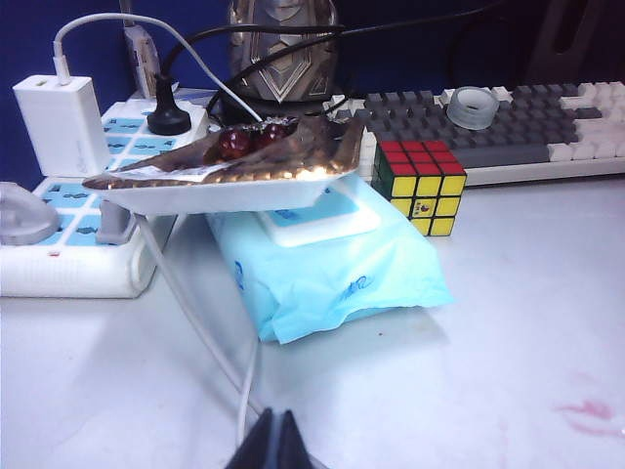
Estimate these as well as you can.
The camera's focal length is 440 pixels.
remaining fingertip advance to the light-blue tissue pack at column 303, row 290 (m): 0.134
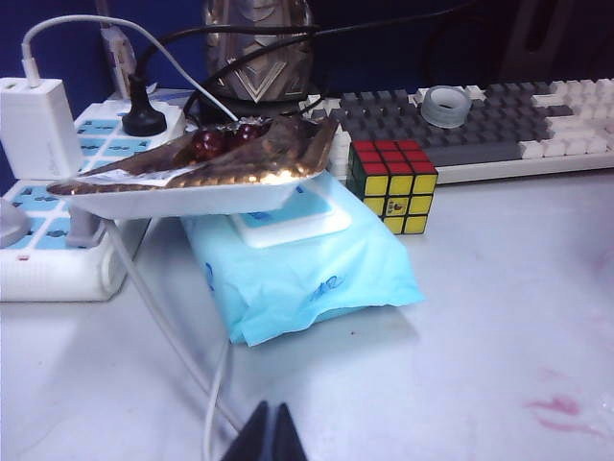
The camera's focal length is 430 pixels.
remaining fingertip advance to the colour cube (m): 0.232
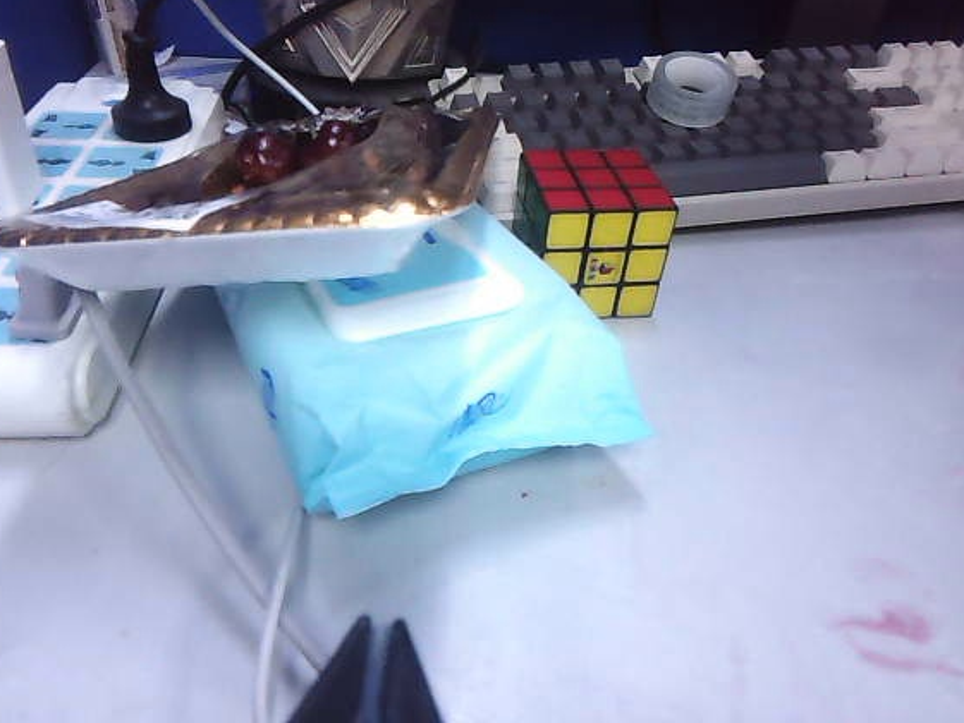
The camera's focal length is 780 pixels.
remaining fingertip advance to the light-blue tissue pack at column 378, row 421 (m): 0.129
